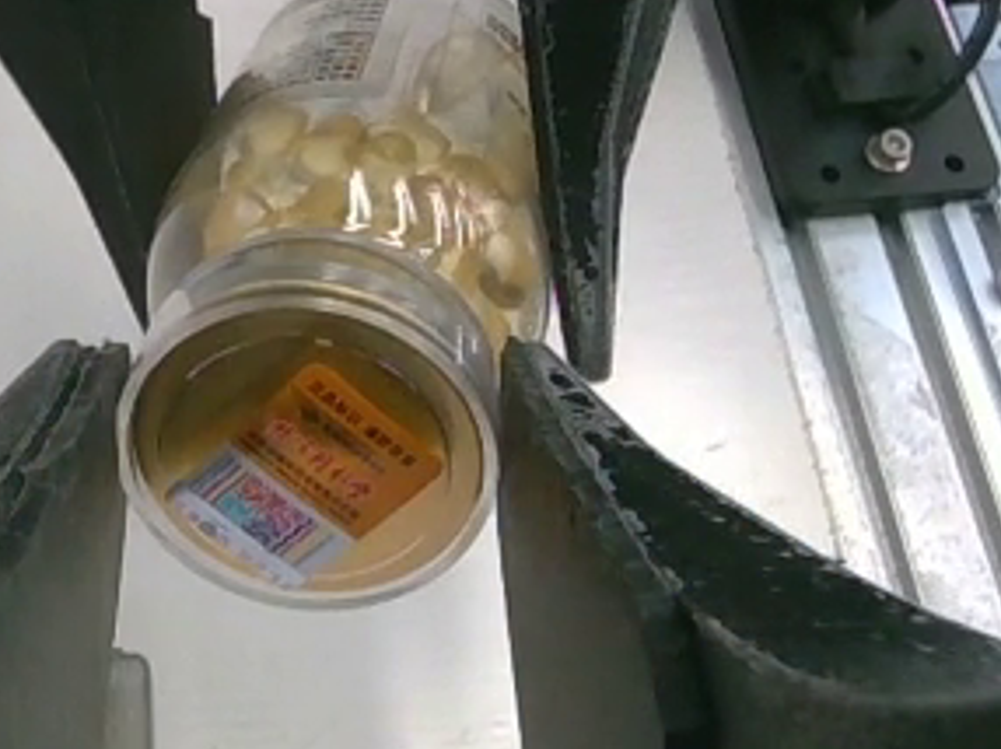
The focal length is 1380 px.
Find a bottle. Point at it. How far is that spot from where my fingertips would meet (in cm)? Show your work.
Where the fingertips would meet: pixel (317, 379), depth ~ 14.9 cm
Bottle: pixel (351, 260), depth ~ 14.3 cm
Ahead = object depth - fingertip depth = 14.3 - 14.9 = -0.6 cm
Right of the fingertips ~ 0.4 cm
Down from the fingertips ~ -1.3 cm
Straight-line distance = sqrt(ahead**2 + right**2 + down**2) = sqrt((-0.6)**2 + 0.4**2 + (-1.3)**2) = 1.5 cm
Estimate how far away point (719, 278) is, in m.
0.405
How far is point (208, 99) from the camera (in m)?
0.205
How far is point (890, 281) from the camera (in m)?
0.409
